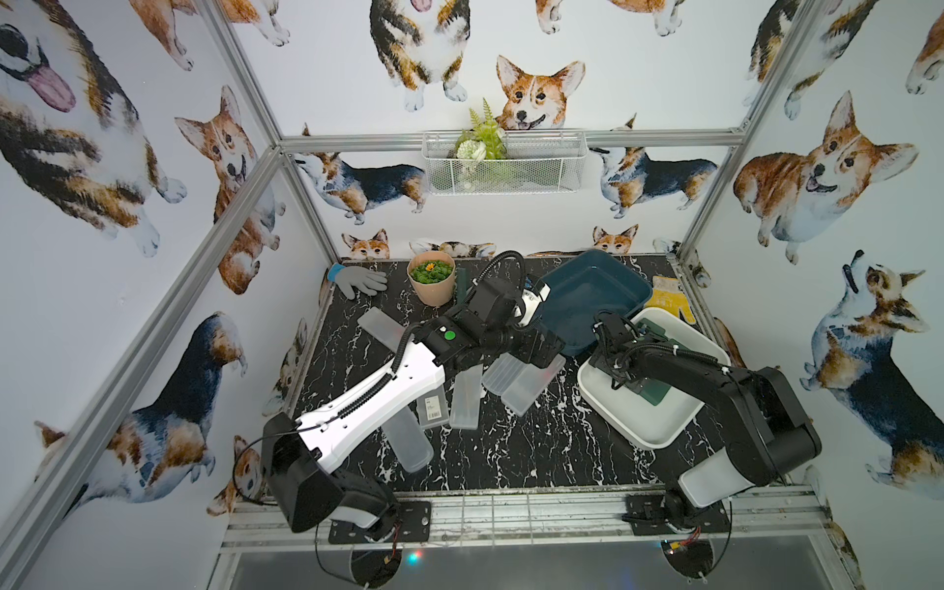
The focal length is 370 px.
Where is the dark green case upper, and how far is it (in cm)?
(463, 267), 122.1 cm
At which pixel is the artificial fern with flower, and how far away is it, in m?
(479, 151), 0.832 m
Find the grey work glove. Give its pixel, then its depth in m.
(350, 278), 1.186 m
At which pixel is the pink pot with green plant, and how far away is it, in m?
(432, 274), 1.033 m
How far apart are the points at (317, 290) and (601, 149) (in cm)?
96.2
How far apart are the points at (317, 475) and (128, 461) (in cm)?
38.6
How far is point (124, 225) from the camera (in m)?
0.546
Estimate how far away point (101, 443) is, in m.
0.476
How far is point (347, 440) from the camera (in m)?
0.429
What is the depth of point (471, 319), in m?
0.556
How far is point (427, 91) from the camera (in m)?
0.873
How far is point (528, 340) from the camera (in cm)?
63.5
